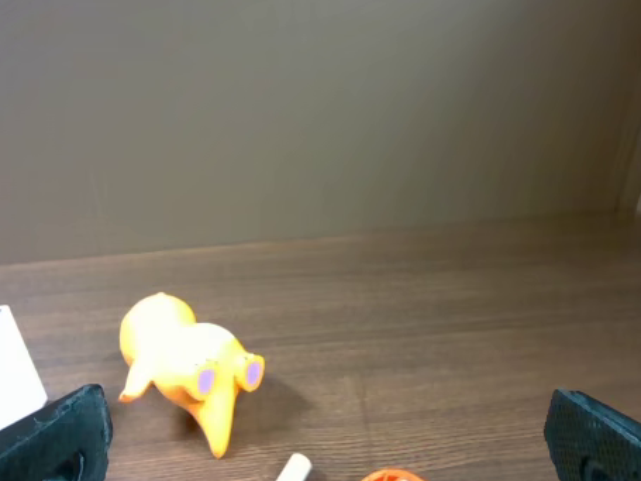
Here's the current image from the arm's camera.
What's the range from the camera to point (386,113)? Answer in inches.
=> Approximately 23 inches.
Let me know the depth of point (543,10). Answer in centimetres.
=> 55 centimetres.
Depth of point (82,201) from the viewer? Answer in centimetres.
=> I'd say 59 centimetres.
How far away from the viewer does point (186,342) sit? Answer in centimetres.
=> 34 centimetres from the camera.
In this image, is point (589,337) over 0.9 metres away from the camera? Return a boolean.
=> False
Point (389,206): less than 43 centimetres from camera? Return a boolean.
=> False
